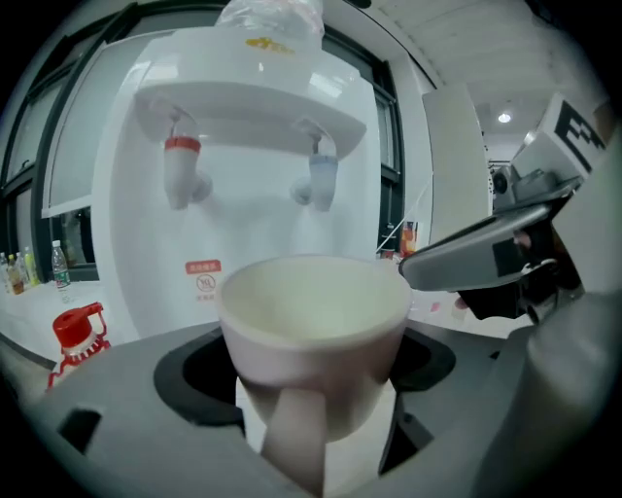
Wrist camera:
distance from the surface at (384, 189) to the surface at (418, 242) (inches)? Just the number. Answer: 23.0
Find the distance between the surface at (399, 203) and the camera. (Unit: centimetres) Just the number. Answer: 109.7
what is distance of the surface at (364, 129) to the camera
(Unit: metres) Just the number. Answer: 0.135
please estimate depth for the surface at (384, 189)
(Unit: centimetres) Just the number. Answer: 117.8
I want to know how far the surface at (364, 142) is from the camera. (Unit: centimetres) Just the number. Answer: 14.1
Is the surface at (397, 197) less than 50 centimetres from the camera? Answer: No.
